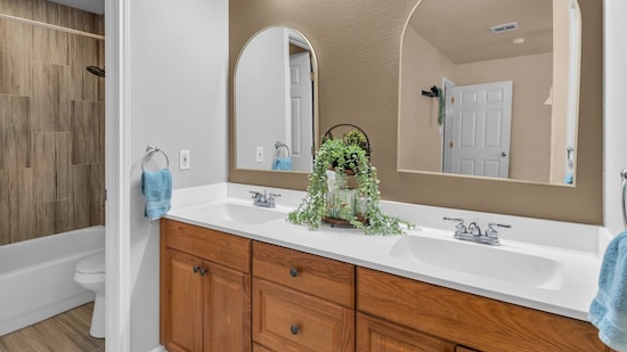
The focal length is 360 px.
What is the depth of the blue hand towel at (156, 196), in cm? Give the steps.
Edge pixels: (152, 170), (157, 219)
Actual span ≈ 25.6 cm
Span in pixels = √((157 - 152)² + (219 - 170)²) = 49 px
Depth = focal length × actual span / span in pixels = 360 × 25.6 / 49 = 188.1 cm
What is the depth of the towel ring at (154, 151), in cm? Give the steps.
Edge pixels: (142, 159), (169, 159)
Actual span ≈ 14.8 cm
Span in pixels = 169 - 142 = 27 px
Depth = focal length × actual span / span in pixels = 360 × 14.8 / 27 = 197.3 cm
